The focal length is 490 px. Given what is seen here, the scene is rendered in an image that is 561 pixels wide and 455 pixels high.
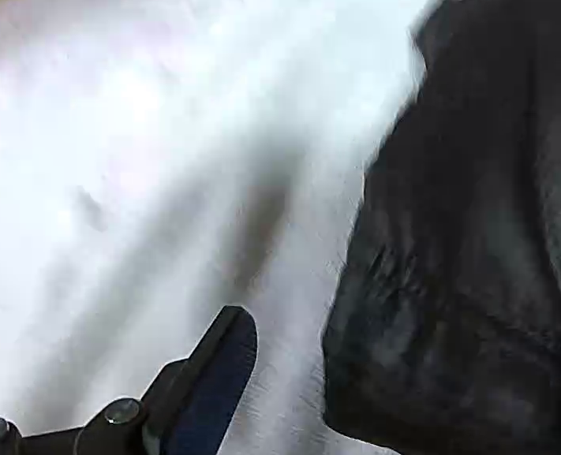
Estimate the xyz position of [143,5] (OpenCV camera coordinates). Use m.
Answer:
(-0.108, -0.154, 0.318)

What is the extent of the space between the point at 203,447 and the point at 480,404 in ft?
0.218

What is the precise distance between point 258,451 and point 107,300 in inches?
3.31

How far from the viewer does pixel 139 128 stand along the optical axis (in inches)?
9.24

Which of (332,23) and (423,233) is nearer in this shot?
(423,233)

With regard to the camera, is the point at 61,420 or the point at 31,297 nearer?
the point at 61,420

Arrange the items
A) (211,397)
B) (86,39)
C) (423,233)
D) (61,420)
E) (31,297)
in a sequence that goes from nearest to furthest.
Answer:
(211,397)
(423,233)
(61,420)
(31,297)
(86,39)

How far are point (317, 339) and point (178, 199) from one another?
0.280 ft

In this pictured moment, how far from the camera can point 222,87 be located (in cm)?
23.4

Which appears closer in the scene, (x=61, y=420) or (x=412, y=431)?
(x=412, y=431)

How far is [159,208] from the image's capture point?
20.2 cm

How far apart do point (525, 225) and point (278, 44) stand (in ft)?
0.559

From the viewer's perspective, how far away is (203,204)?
0.195 metres

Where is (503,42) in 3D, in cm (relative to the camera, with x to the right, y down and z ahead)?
(8.0, -6.9, 15.6)

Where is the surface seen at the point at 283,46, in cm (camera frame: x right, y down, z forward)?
(-0.1, -9.3, 24.0)

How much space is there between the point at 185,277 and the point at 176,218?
29 mm

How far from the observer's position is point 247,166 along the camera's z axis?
0.200m

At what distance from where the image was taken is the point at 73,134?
0.819 feet

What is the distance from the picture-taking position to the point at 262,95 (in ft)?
0.730

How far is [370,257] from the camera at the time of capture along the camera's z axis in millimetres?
133

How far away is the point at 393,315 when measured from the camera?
124mm

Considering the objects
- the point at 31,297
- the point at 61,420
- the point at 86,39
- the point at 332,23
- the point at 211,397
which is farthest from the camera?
the point at 86,39

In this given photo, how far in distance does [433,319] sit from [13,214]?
0.217 m
